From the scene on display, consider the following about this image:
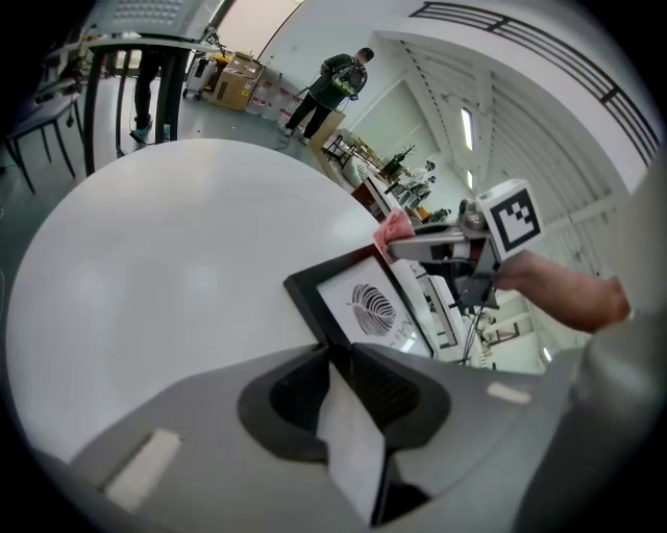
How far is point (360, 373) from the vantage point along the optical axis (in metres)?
0.096

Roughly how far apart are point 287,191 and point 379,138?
4.544 m

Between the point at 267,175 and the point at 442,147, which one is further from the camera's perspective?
the point at 442,147

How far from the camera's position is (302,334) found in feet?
0.344

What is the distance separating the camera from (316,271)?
0.131 metres

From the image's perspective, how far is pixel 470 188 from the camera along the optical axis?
3580 mm

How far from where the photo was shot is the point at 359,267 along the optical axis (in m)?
0.182

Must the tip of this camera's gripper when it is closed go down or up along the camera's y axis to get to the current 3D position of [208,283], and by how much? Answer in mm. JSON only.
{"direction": "up", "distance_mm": 43}

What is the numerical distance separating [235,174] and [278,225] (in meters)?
0.074

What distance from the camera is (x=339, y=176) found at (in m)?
2.576

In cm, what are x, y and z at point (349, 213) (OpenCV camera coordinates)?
(1.9, -8.6, 24.7)

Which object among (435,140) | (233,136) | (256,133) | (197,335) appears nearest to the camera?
(197,335)

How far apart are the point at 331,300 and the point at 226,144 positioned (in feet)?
0.715

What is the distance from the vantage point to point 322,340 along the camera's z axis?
0.108m

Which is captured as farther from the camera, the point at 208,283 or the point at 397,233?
the point at 397,233

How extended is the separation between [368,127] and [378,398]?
4.434 metres

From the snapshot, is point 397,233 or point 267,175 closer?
point 267,175

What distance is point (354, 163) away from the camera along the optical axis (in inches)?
115.69

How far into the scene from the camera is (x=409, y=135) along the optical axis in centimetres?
324.2

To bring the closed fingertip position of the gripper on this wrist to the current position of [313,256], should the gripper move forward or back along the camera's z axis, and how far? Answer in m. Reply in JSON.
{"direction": "forward", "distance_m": 0.038}

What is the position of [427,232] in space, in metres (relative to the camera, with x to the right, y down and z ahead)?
(0.142, -0.055, 0.227)

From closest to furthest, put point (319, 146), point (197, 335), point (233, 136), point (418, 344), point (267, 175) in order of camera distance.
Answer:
1. point (197, 335)
2. point (267, 175)
3. point (418, 344)
4. point (233, 136)
5. point (319, 146)

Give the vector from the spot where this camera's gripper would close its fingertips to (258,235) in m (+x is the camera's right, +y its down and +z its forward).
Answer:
(-0.072, -0.079, 0.009)

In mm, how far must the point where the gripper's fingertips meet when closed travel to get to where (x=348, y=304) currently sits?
38

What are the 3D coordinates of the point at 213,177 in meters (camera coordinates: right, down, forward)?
(-0.113, -0.082, 0.109)

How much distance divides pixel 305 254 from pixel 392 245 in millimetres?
124

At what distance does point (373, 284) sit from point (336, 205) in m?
0.132
